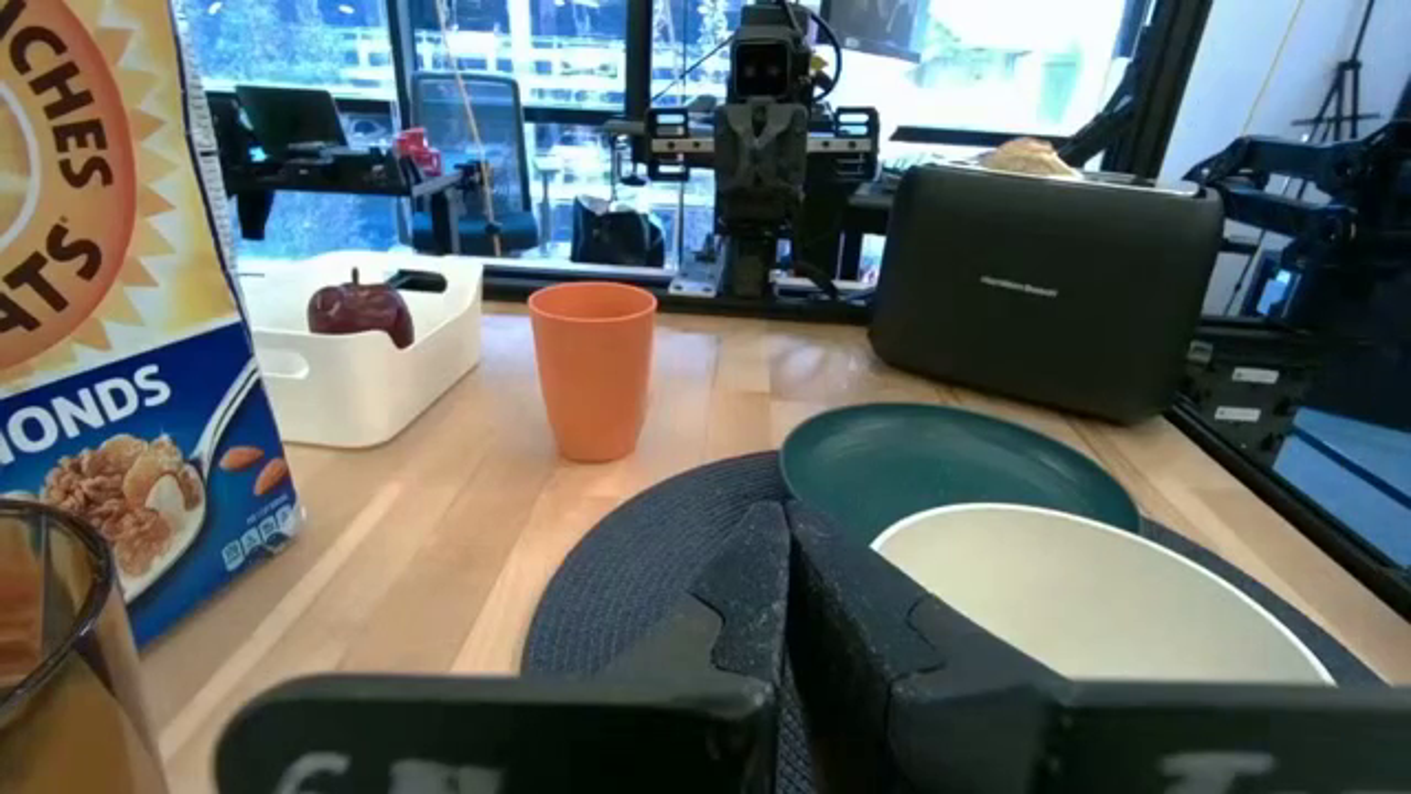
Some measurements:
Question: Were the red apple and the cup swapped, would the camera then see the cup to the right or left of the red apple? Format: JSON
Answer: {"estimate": "left"}

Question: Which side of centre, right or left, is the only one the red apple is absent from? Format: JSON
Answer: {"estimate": "right"}

